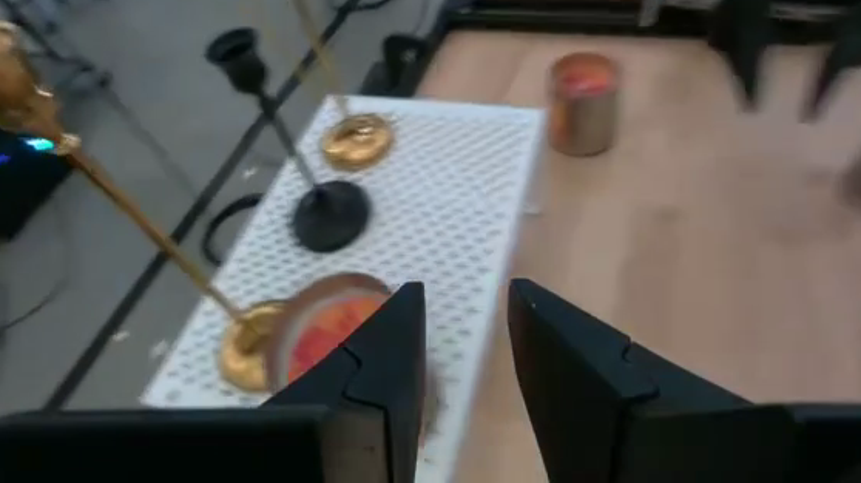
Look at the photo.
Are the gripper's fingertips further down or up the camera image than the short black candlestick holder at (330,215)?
Down.

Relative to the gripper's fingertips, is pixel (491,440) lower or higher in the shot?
Lower.

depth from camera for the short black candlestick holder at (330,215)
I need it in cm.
38.9 centimeters.

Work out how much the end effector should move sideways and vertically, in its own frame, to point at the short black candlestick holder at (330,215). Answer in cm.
Left 7.7 centimeters and down 8.1 centimeters.

